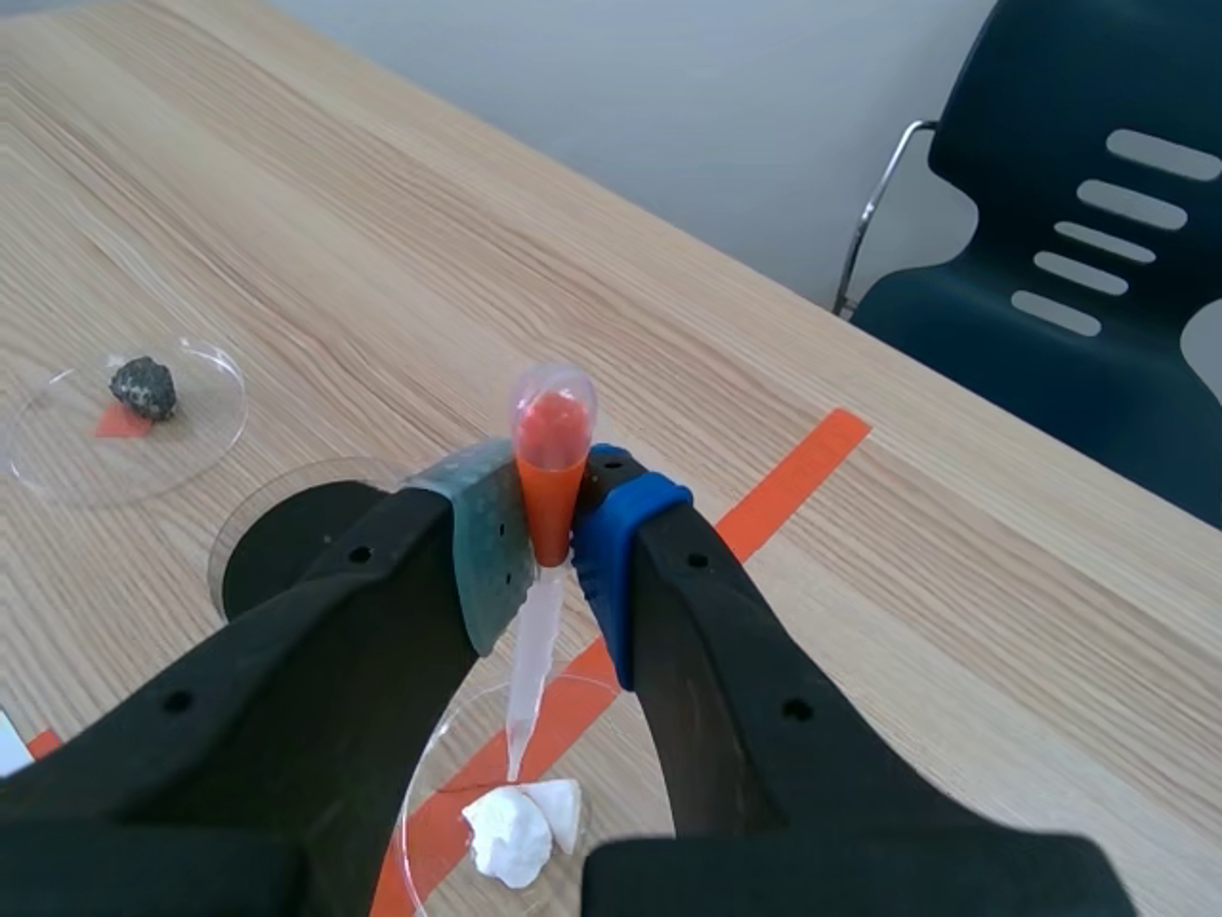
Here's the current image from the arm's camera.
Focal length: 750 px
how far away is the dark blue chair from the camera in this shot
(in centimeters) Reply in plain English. Roughly 76.0 cm from the viewpoint.
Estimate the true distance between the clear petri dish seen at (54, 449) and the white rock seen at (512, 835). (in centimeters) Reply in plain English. Roughly 24.5 cm.
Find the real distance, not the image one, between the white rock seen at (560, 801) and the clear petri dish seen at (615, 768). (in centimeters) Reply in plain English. ~2.4 cm
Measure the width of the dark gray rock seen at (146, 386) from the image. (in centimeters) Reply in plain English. 2.6 cm
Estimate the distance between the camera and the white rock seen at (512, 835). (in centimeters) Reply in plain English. The camera is 21.4 cm from the white rock seen at (512, 835).
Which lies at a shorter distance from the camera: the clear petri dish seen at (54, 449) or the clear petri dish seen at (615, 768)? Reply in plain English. The clear petri dish seen at (615, 768) sits closer.
